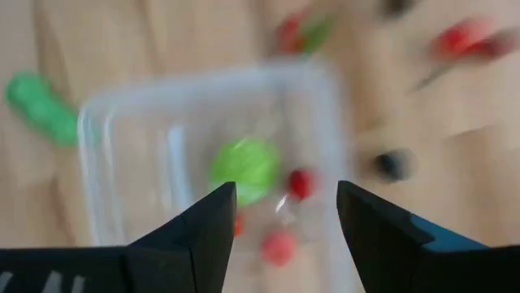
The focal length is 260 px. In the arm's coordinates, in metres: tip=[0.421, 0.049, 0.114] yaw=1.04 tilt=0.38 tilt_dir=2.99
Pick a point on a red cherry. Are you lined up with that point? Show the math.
Red cherry: at (302, 176)
Spot straight below the gripper: (296, 168)
Gap right in the image ≈ 0.006 m
Gap up in the image ≈ -0.006 m
Image right, in the arm's axes = (cos(yaw), sin(yaw)) = (cos(1.04), sin(1.04)) = (0.506, 0.862)
Image up, in the arm's axes = (-sin(yaw), cos(yaw)) = (-0.862, 0.506)
Move = gap right · image right + gap up · image up = 0.006 · (0.506, 0.862) + (-0.006) · (-0.862, 0.506) = (0.008, 0.002) m
New position = tip + move = (0.421, 0.049) + (0.008, 0.002) = (0.429, 0.051) m
Length of the move = √(0.008² + 0.002²) = 0.008 m
Lined up (within 0.02 m)? 0.008 < 0.02, so yes
